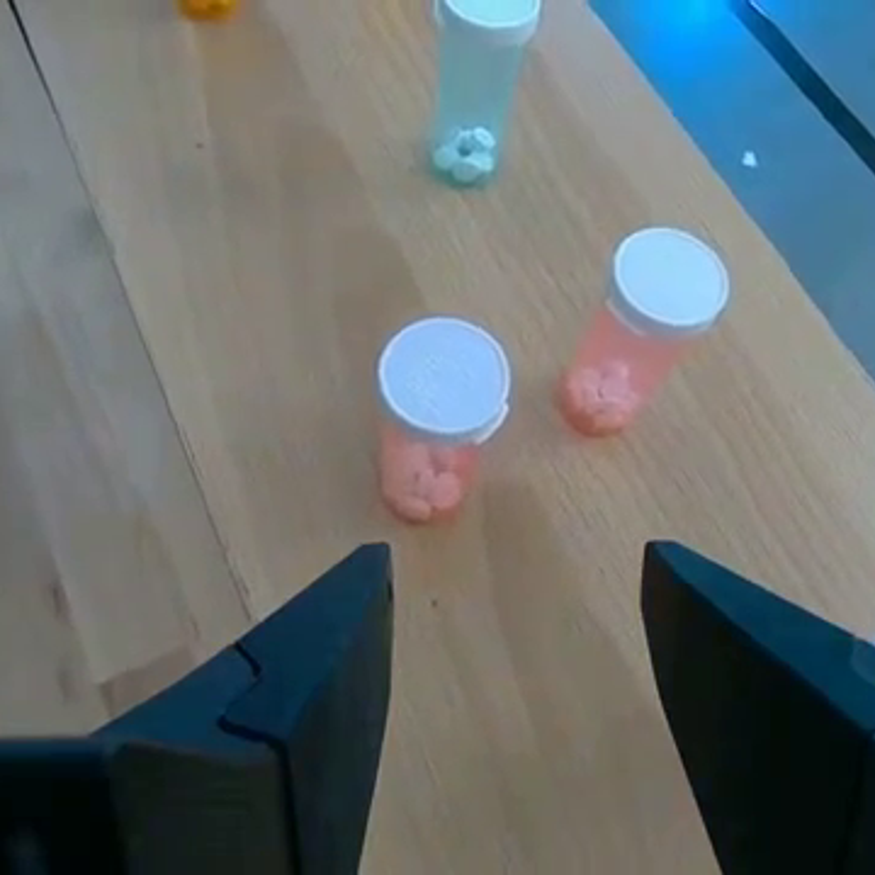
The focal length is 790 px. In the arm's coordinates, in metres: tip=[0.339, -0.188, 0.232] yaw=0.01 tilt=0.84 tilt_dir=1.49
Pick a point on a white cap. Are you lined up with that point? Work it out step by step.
White cap: pixel (443, 373)
Going straight down, the gripper lands at: (460, 691)
Offset right in the image ≈ -0.011 m
Offset up in the image ≈ 0.049 m
Image right, in the arm's axes = (cos(yaw), sin(yaw)) = (cos(0.01), sin(0.01)) = (1.000, 0.010)
Image up, in the arm's axes = (-sin(yaw), cos(yaw)) = (-0.010, 1.000)
Move = offset right × image right + offset up × image up = -0.011 × (1.000, 0.010) + 0.049 × (-0.010, 1.000) = (-0.011, 0.049) m
New position = tip + move = (0.339, -0.188) + (-0.011, 0.049) = (0.328, -0.139) m
Distance to move = √((-0.011)² + 0.049²) = 0.050 m
Lined up (within 0.02 m)? 0.050 ≥ 0.02, so no
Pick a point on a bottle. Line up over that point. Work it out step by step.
Bottle: pixel (669, 290)
Going straight down, the gripper lands at: (460, 691)
Offset right in the image ≈ 0.039 m
Offset up in the image ≈ 0.074 m
Image right, in the arm's axes = (cos(yaw), sin(yaw)) = (cos(0.01), sin(0.01)) = (1.000, 0.010)
Image up, in the arm's axes = (-sin(yaw), cos(yaw)) = (-0.010, 1.000)
Move = offset right × image right + offset up × image up = 0.039 × (1.000, 0.010) + 0.074 × (-0.010, 1.000) = (0.038, 0.074) m
New position = tip + move = (0.339, -0.188) + (0.038, 0.074) = (0.377, -0.114) m
Distance to move = √(0.038² + 0.074²) = 0.083 m
Lined up to begin with (within 0.02 m)? 0.083 ≥ 0.02, so no
